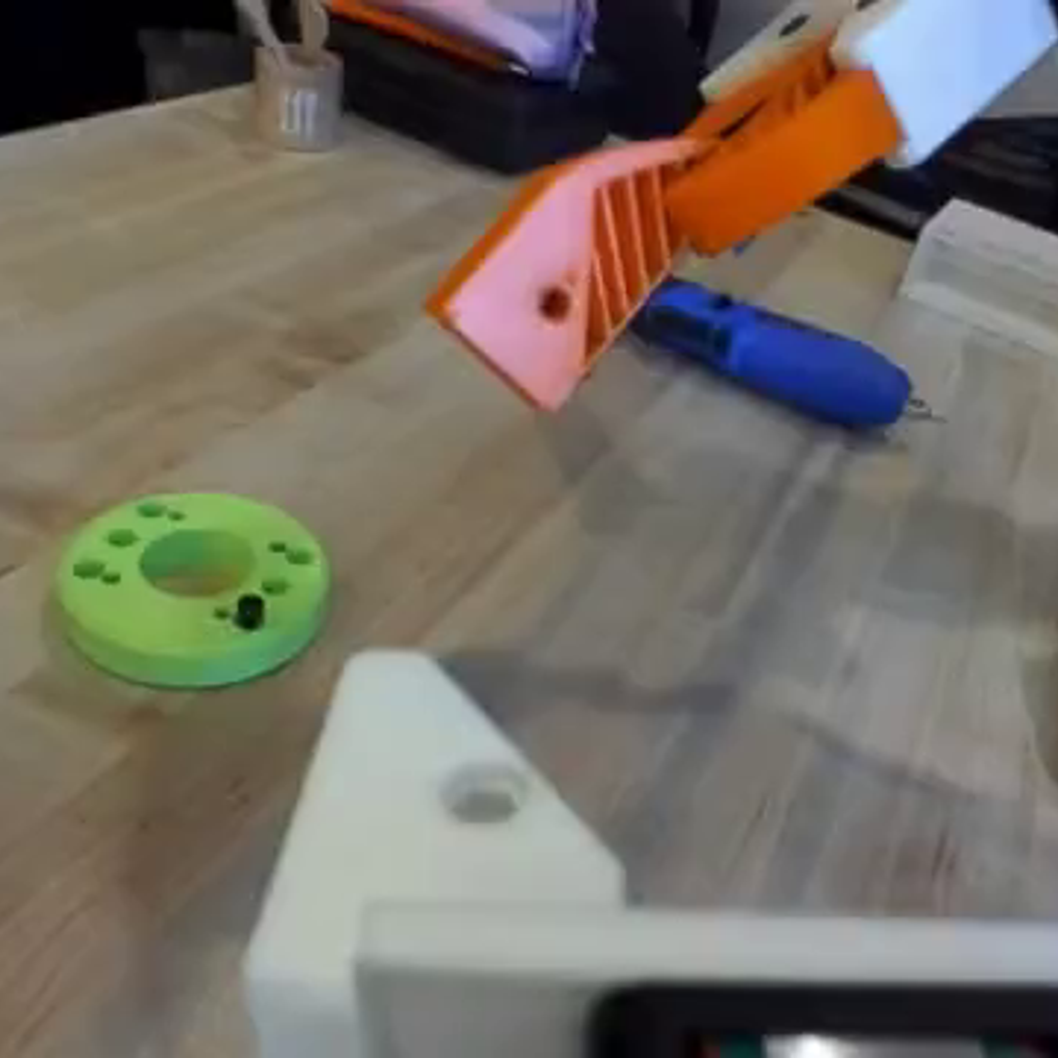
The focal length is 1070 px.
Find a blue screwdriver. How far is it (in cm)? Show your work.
Position in the image: (797, 365)
Edges: (771, 397), (798, 322)
Apparent span = sqrt((798 - 771)^2 + (397 - 322)^2) = 80 px
Actual span ≈ 4.4 cm
Depth = focal length * actual span / apparent span = 1070 * 4.4 / 80 = 58.9 cm
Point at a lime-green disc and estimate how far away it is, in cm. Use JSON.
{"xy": [192, 571], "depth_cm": 39.4}
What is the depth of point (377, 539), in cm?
44.2
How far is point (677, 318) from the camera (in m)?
0.617
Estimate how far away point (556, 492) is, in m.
0.498
